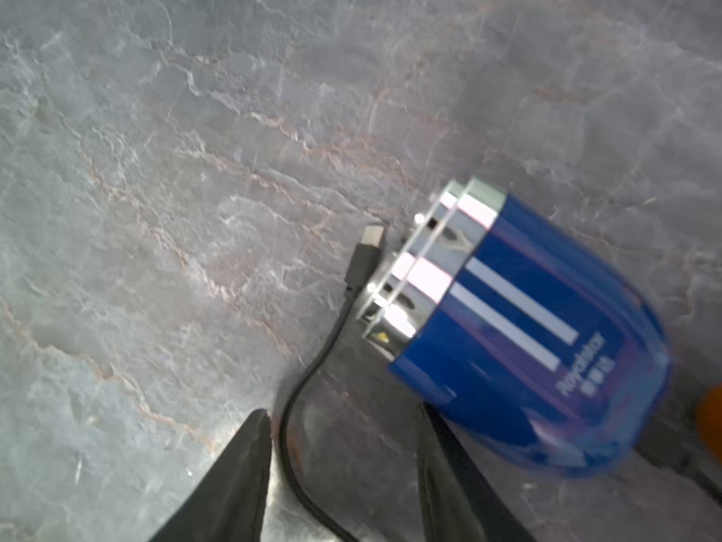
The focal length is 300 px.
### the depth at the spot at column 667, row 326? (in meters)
0.102 meters.

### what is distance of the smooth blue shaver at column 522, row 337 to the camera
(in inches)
Maybe 2.8 inches.

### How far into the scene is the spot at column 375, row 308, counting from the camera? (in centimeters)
7.4 centimeters, roughly.

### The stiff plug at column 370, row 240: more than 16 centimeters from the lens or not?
No.

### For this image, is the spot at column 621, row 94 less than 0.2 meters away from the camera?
Yes.

